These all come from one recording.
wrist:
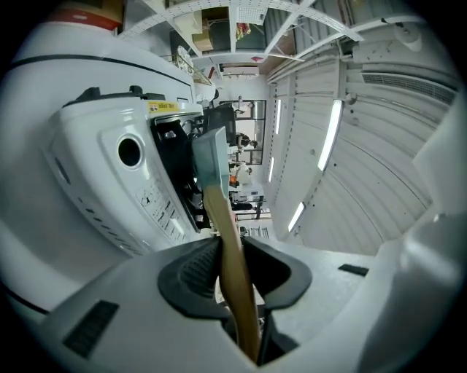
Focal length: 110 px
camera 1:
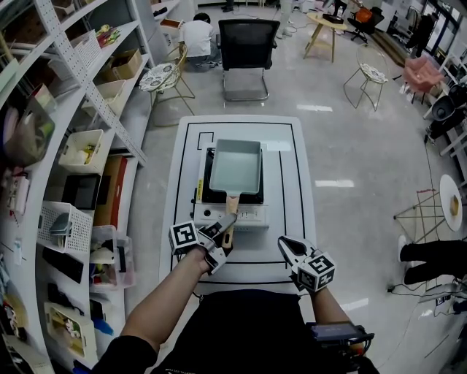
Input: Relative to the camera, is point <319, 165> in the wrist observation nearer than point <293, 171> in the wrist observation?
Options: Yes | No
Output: Yes
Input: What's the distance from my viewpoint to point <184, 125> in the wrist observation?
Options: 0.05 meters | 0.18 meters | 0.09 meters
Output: 0.18 meters
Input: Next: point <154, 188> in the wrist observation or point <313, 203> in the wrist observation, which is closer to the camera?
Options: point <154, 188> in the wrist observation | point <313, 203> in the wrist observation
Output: point <154, 188> in the wrist observation
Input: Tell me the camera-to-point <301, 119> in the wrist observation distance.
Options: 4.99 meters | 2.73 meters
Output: 2.73 meters
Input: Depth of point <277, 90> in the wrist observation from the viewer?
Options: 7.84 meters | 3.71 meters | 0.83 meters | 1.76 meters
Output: 3.71 meters
